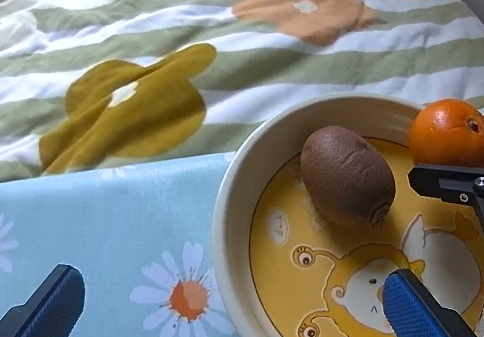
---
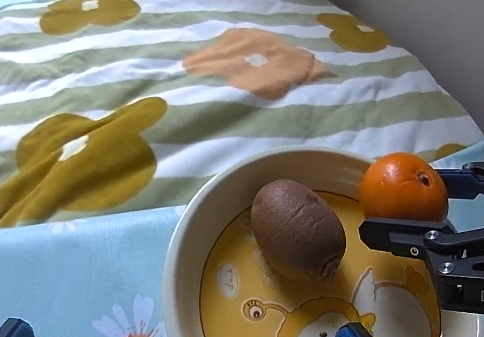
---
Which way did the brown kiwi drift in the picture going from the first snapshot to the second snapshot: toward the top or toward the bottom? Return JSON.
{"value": "toward the bottom"}
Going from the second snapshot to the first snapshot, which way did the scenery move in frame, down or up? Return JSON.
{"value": "up"}
